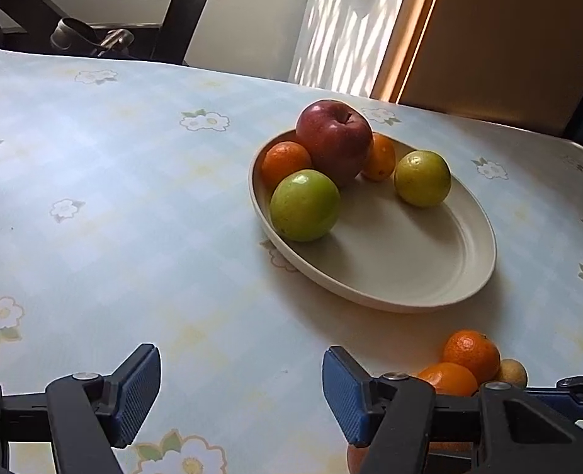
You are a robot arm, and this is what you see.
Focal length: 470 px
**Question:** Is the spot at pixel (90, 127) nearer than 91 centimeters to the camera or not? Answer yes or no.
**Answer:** yes

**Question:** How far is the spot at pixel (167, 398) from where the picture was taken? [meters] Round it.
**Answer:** 0.23 meters

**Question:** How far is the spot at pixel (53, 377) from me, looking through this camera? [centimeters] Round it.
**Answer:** 21 centimeters

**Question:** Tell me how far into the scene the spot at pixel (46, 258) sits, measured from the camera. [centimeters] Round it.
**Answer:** 27 centimeters

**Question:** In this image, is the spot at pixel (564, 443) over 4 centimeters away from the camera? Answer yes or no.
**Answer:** yes

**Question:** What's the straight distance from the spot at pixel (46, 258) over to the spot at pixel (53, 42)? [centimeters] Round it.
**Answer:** 47 centimeters

